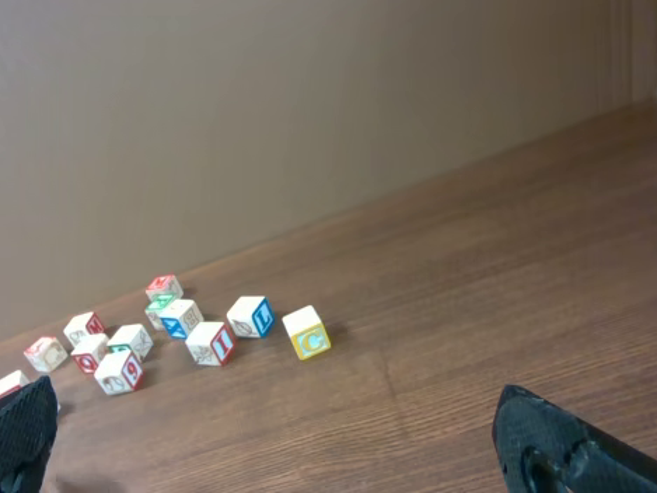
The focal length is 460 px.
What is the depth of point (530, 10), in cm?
55.0
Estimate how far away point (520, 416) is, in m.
0.09
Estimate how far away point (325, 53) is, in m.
0.55
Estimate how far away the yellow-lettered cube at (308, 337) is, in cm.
39.4
